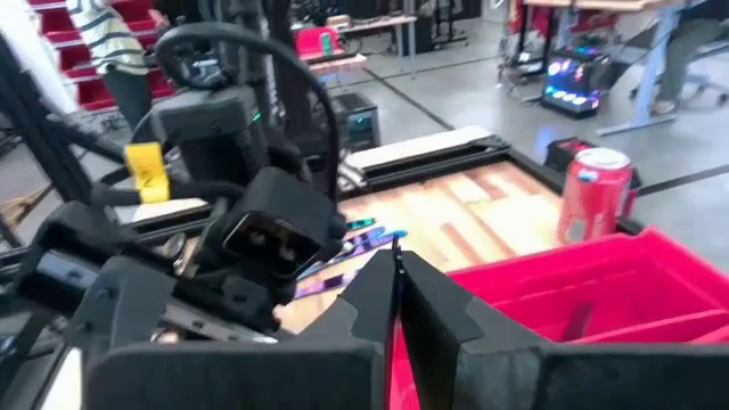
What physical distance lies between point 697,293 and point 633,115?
133.24 inches

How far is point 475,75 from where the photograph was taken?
14.395 feet

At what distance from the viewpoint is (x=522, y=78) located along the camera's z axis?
13.114 feet

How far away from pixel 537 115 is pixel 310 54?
6.941 ft

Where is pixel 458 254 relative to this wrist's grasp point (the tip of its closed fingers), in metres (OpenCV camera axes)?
(0.119, 0.051, 0.397)

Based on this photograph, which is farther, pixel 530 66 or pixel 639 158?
pixel 530 66

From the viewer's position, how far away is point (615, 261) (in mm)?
358

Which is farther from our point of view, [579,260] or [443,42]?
[443,42]

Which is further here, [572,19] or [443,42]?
[443,42]

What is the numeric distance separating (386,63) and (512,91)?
2082mm

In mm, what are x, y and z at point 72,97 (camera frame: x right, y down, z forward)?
(-2999, -1092, 3794)

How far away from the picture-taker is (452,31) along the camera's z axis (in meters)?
5.427

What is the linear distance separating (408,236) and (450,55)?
5.279 m

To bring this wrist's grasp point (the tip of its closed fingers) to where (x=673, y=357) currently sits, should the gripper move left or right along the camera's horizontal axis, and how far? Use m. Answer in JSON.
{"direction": "right", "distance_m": 0.019}

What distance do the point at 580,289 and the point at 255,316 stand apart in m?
0.317

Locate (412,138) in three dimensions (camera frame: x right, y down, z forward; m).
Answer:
(0.417, -0.548, 3.135)

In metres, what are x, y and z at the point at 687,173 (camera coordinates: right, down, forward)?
(1.998, -0.183, 2.270)

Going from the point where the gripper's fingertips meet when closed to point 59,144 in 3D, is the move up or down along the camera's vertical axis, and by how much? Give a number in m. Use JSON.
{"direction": "up", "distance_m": 0.099}

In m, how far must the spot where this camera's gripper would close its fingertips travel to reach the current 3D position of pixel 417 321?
0.028

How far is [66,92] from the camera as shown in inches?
148.06

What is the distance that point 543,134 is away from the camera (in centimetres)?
293.9

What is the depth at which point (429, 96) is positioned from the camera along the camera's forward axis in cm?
400.3

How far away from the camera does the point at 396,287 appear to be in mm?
88

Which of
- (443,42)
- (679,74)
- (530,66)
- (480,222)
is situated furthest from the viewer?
(443,42)

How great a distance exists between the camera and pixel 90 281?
0.173 m

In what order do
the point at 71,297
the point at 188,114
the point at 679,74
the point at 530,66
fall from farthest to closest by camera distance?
the point at 530,66 → the point at 679,74 → the point at 188,114 → the point at 71,297

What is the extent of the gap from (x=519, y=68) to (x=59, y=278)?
451.4cm
